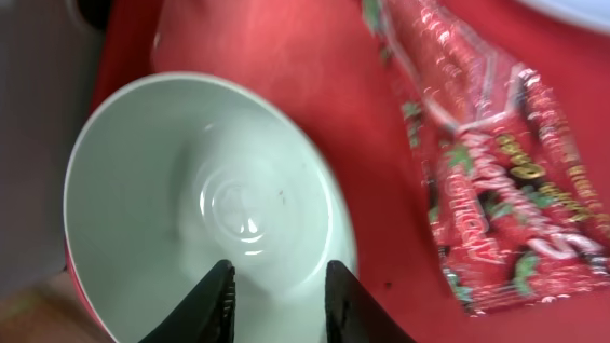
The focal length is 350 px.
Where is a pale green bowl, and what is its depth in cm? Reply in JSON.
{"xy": [200, 182], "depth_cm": 16.4}
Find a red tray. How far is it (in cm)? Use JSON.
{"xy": [259, 26], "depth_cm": 14.7}
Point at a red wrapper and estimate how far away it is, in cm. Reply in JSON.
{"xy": [531, 244], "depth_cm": 11.8}
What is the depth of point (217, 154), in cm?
15.7
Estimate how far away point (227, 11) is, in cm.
15.2
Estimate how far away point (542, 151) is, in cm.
11.5
